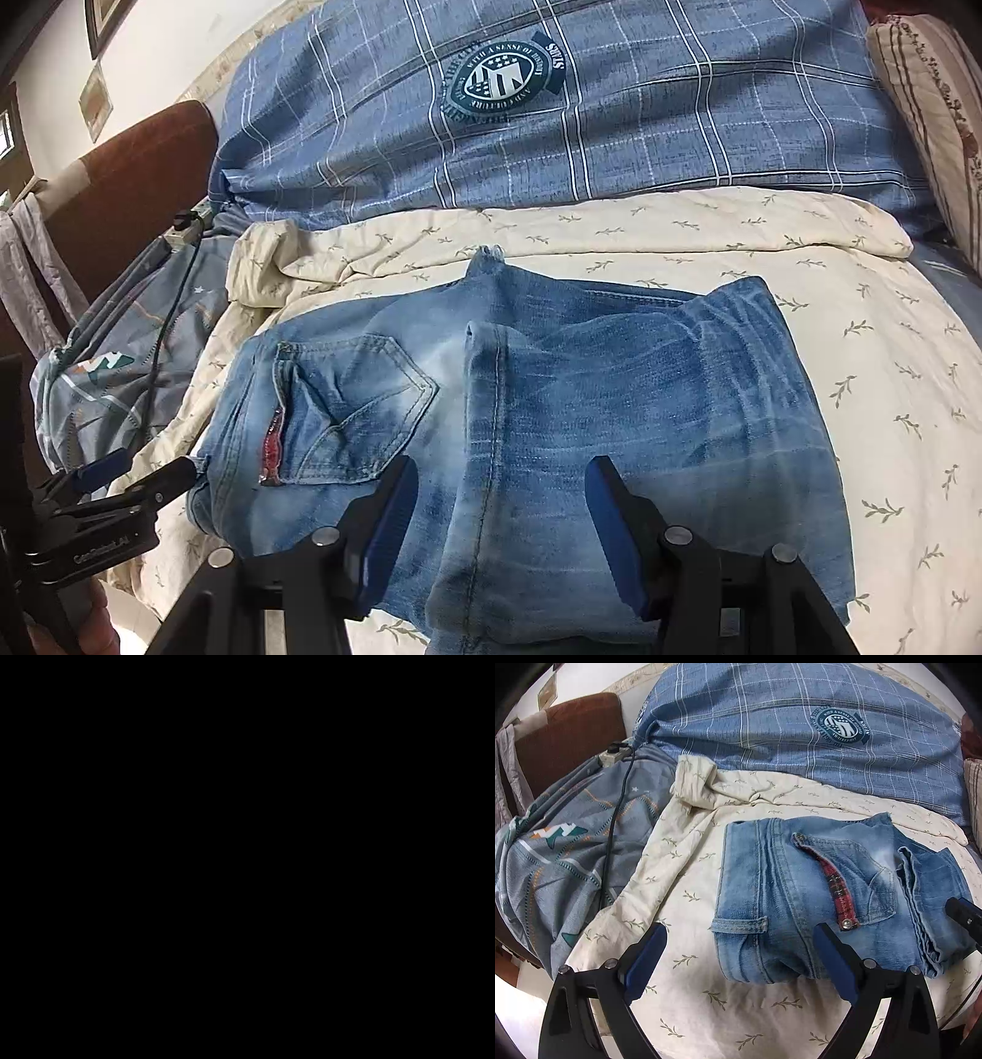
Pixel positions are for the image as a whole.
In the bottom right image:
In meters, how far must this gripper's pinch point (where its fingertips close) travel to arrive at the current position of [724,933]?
0.032

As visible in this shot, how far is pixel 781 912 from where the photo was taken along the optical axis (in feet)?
0.501

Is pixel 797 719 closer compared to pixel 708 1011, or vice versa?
pixel 708 1011

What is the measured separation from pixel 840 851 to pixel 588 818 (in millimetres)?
358

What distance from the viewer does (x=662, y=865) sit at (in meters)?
0.245

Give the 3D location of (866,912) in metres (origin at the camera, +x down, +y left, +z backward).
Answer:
(0.038, -0.119, -0.141)

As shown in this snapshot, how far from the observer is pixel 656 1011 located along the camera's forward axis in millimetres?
131

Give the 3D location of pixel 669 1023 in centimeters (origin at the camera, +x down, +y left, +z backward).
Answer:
(14.2, 6.4, -12.3)

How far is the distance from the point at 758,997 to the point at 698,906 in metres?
0.121

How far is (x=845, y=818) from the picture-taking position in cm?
29.8

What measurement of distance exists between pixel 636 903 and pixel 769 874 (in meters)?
0.156

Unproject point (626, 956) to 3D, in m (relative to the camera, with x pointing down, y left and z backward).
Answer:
(0.040, 0.054, -0.072)

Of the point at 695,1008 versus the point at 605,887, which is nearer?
the point at 695,1008

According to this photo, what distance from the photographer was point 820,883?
16.3cm

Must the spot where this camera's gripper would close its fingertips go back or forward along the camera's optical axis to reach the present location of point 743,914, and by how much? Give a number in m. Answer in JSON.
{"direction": "forward", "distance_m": 0.030}

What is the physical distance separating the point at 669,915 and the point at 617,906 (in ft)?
0.212

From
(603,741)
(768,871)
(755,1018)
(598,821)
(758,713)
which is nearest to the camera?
(755,1018)

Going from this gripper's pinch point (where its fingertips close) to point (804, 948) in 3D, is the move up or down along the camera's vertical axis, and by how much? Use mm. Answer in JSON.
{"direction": "down", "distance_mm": 23}

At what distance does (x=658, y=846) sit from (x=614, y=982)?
0.761ft

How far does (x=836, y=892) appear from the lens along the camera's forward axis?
0.502 feet

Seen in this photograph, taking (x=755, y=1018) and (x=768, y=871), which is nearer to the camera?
(x=755, y=1018)

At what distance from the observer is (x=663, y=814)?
28.4cm

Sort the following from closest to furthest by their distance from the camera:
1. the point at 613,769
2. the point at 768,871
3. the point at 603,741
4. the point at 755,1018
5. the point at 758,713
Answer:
the point at 755,1018, the point at 768,871, the point at 613,769, the point at 758,713, the point at 603,741

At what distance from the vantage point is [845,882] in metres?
0.155

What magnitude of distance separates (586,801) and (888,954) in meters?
0.464

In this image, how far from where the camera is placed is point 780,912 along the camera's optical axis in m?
0.153

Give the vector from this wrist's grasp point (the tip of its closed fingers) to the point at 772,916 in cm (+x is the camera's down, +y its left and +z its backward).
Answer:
(0.2, -3.0, -2.2)
